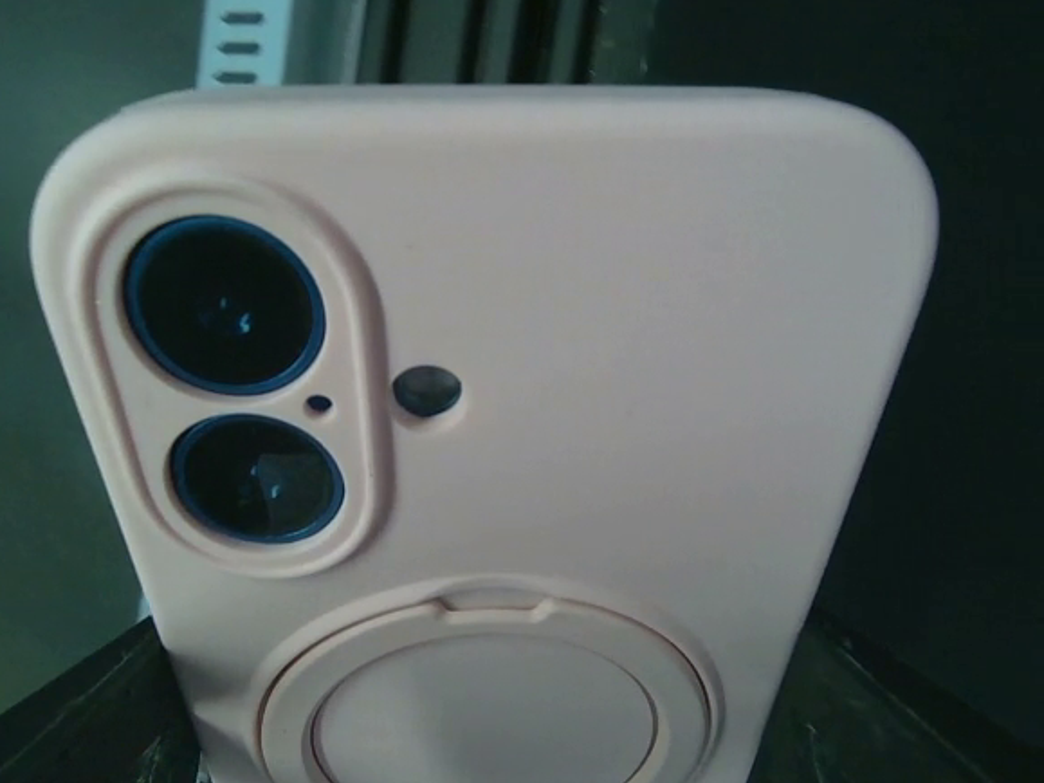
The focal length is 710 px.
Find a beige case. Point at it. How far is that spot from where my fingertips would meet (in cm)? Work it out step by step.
Where the fingertips would meet: pixel (480, 644), depth ≈ 9.6 cm
Beige case: pixel (536, 623), depth ≈ 7.0 cm
Ahead = object depth - fingertip depth = 7.0 - 9.6 = -2.6 cm
Right of the fingertips ≈ 0.5 cm
Down from the fingertips ≈ -1.1 cm
Total distance = sqrt(ahead^2 + right^2 + down^2) = sqrt((-2.6)^2 + 0.5^2 + (-1.1)^2) = 2.9 cm
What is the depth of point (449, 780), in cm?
8.3
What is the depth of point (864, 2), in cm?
19.9
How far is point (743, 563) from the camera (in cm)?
7.1
